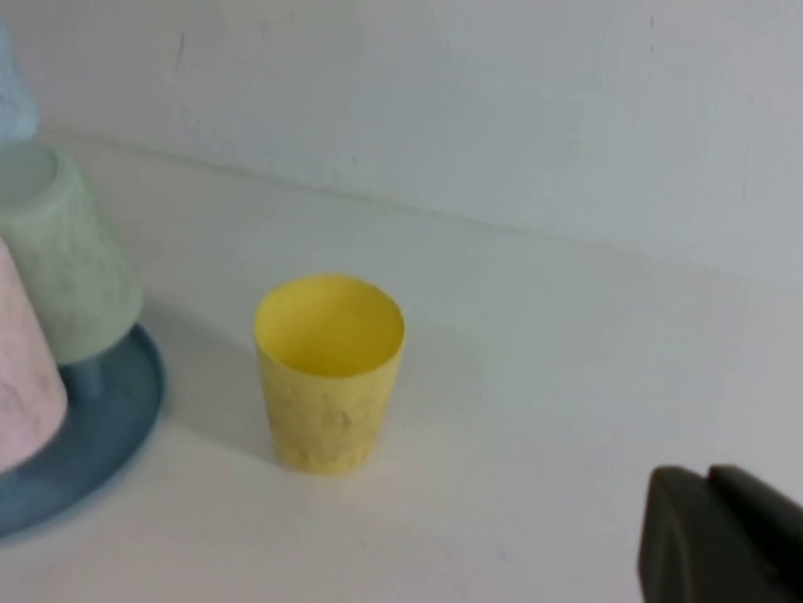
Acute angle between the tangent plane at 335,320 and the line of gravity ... 15 deg
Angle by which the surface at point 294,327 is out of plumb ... 14 deg
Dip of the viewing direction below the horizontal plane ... 41 deg
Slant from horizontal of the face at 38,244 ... 88 deg
